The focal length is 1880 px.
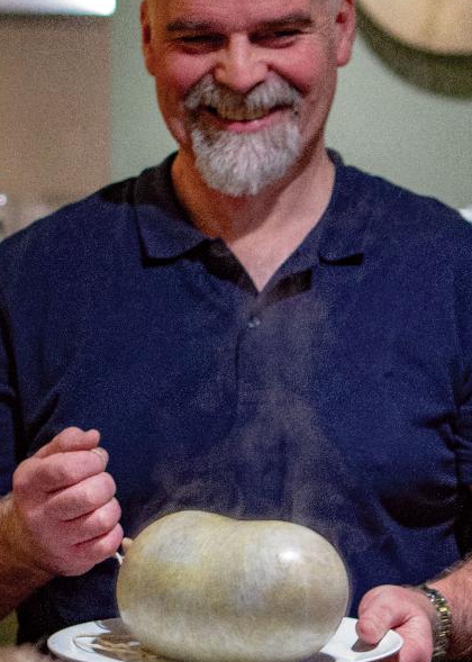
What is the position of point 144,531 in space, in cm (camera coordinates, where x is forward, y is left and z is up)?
(139, 7, -15)

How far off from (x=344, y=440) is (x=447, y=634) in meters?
0.18

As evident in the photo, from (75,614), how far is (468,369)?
1.24ft

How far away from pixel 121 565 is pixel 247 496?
18 cm

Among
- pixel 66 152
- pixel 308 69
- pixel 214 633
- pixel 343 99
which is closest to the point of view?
pixel 214 633

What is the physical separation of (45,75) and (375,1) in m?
2.35

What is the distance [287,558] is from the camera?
1.30 m

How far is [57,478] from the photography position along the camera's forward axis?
4.18 feet

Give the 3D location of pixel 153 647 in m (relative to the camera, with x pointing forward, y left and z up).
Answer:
(1.30, 0.06, -0.22)

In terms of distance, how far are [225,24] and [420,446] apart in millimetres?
376

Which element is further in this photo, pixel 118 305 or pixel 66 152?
pixel 66 152

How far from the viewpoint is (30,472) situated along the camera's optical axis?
129cm

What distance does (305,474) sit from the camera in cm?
151

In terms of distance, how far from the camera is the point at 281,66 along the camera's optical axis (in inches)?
59.8

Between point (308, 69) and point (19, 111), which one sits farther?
point (19, 111)

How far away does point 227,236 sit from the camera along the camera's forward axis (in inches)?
63.6

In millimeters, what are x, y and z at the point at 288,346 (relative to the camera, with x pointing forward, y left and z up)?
(1542, -43, -13)

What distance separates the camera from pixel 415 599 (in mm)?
1353

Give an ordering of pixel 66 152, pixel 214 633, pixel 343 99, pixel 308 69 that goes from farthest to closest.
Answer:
pixel 66 152 > pixel 343 99 > pixel 308 69 > pixel 214 633

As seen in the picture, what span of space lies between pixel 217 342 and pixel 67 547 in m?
0.31

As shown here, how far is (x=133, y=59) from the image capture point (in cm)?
436

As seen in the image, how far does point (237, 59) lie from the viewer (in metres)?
1.51

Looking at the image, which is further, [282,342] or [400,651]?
[282,342]
